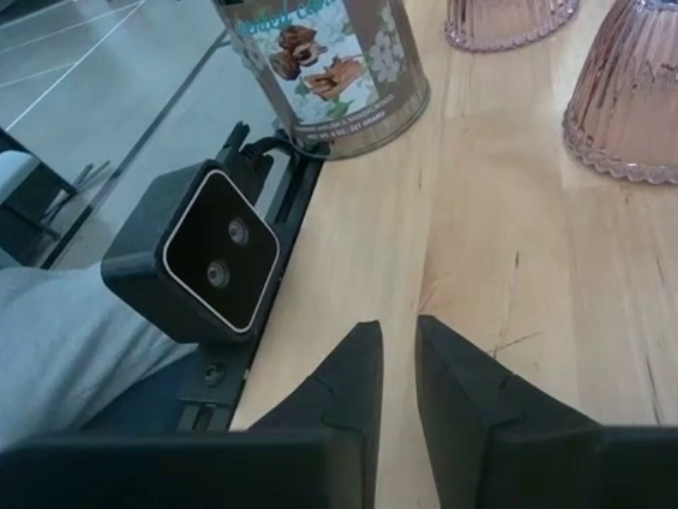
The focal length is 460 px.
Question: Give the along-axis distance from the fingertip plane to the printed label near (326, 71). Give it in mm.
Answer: It's 107 mm.

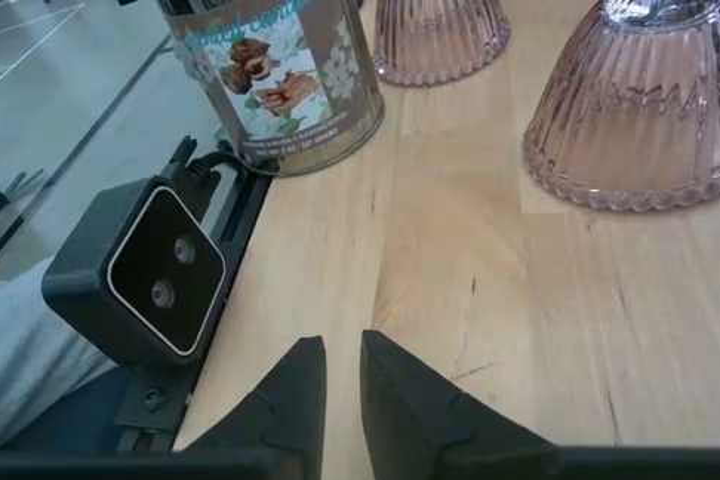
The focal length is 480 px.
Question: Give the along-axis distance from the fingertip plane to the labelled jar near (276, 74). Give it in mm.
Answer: It's 107 mm.

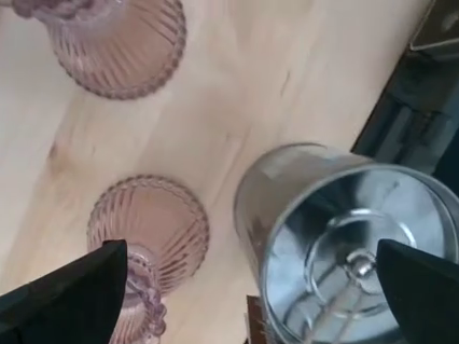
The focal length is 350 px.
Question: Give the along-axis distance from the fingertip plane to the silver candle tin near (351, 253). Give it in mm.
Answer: It's 13 mm.

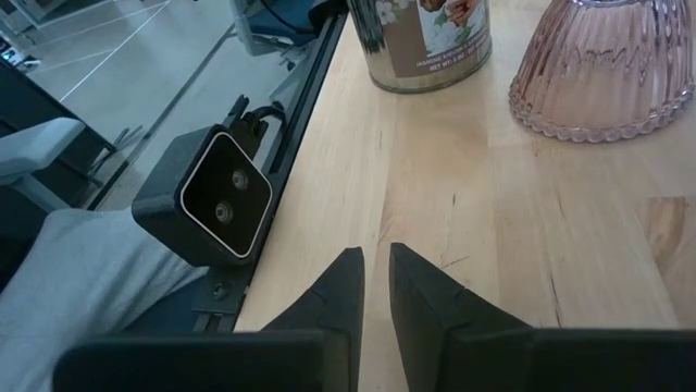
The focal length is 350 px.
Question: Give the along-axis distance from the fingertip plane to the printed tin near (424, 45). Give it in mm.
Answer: It's 108 mm.

